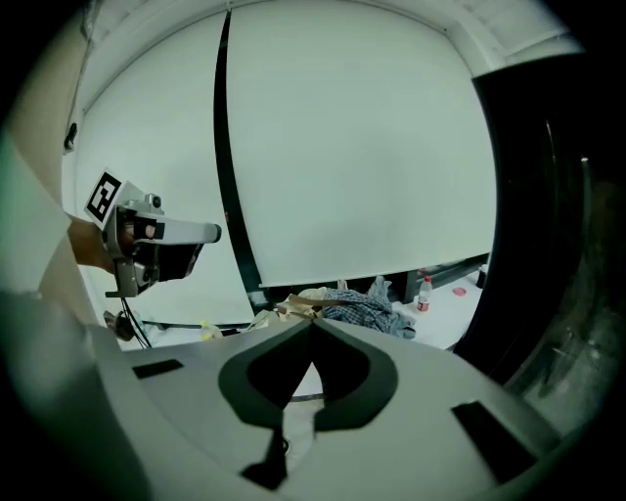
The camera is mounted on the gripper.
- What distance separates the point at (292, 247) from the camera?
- 65.2 centimetres
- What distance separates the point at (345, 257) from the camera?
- 67.0 centimetres
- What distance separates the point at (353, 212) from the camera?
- 61.1 centimetres
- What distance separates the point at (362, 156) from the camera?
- 54.2 centimetres
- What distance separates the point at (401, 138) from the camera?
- 51.5 centimetres
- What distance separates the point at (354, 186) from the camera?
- 57.9 centimetres
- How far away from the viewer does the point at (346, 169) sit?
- 55.9 centimetres
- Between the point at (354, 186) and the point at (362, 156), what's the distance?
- 13.5 centimetres
